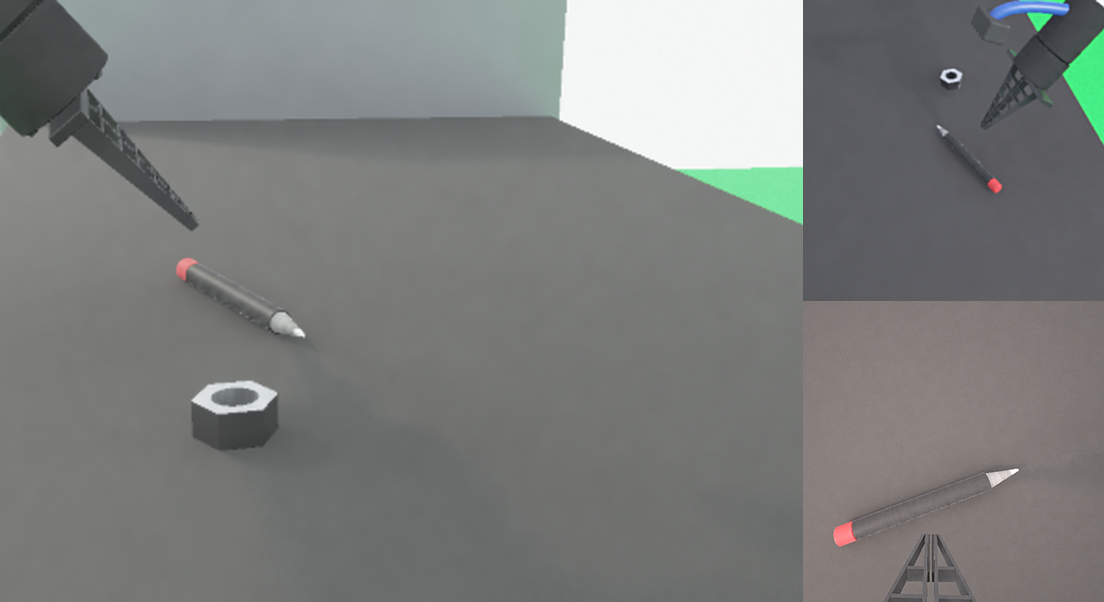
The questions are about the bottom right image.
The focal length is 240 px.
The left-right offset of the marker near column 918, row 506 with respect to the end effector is 0.9cm to the left.
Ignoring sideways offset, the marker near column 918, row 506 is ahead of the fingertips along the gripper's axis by 4.4cm.
